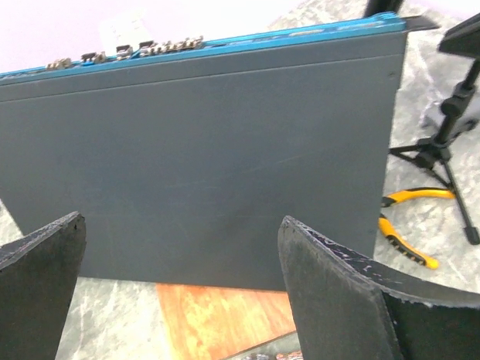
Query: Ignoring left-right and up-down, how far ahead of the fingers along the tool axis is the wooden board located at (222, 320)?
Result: Roughly 4.9 cm.
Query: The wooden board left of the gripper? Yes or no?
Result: No.
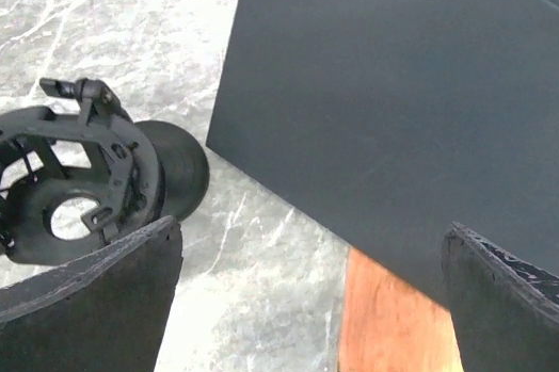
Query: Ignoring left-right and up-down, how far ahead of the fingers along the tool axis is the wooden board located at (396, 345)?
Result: Roughly 6.7 cm.
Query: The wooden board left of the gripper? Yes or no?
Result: No.
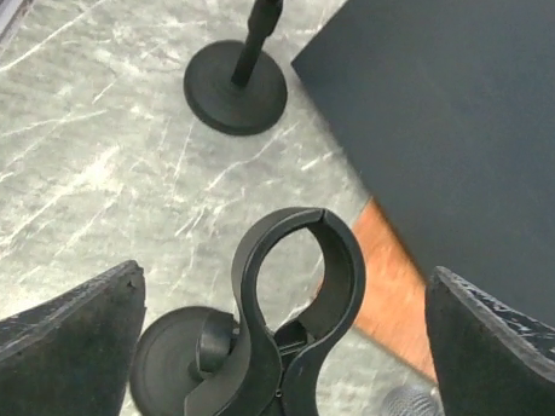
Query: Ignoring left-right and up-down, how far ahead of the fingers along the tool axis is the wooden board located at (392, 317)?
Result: Roughly 16.7 cm.
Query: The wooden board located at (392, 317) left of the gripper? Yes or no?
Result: No.
